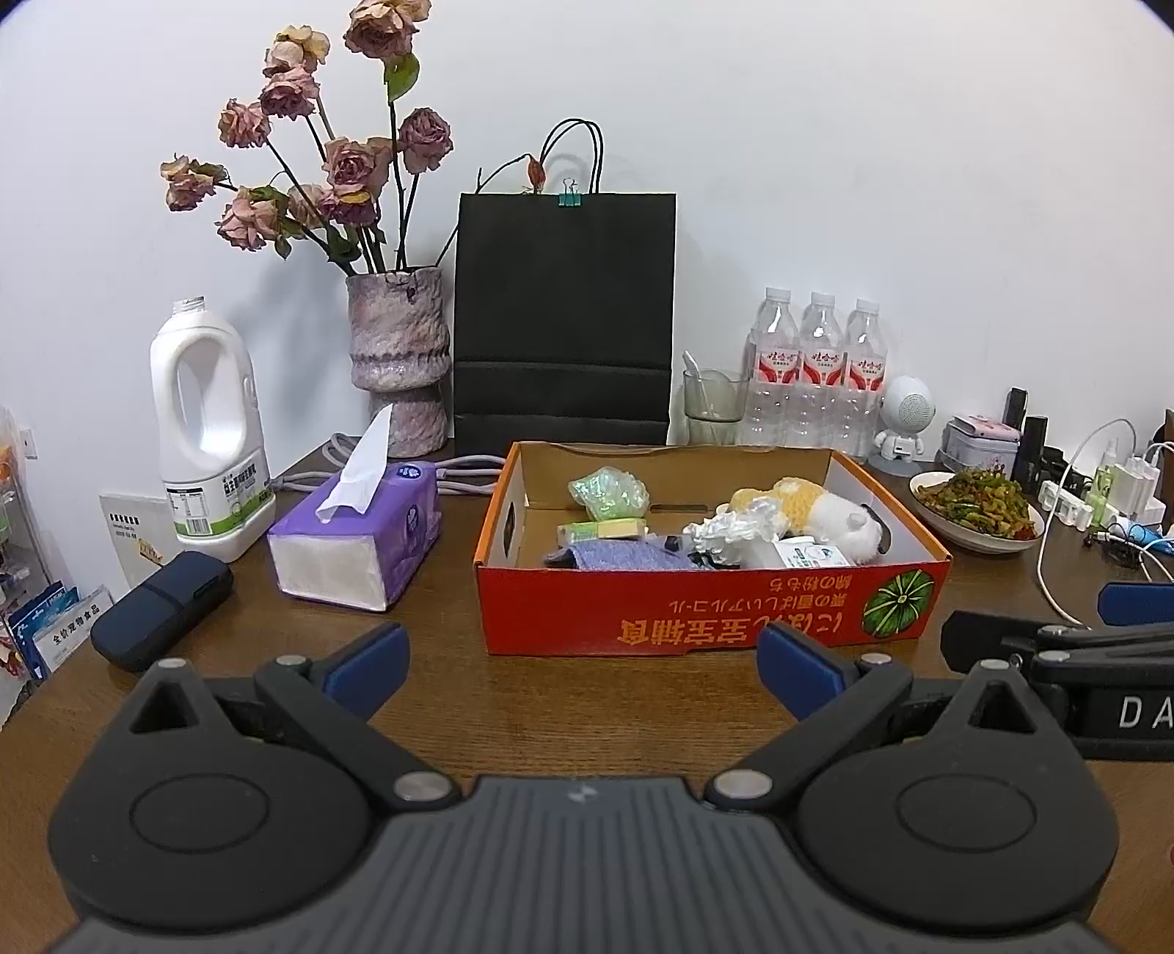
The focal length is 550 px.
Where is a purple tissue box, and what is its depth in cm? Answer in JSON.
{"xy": [356, 561], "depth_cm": 37.3}
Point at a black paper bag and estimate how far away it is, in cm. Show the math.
Pixel: (564, 293)
Edges: (454, 323), (671, 323)
Size in pixels = 671 - 454 = 217 px
Actual size ≈ 25.0 cm
Depth = focal length * actual size / size in pixels = 550 * 25.0 / 217 = 63.4 cm
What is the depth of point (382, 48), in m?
0.346
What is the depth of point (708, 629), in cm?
34.5
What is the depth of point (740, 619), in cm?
34.1
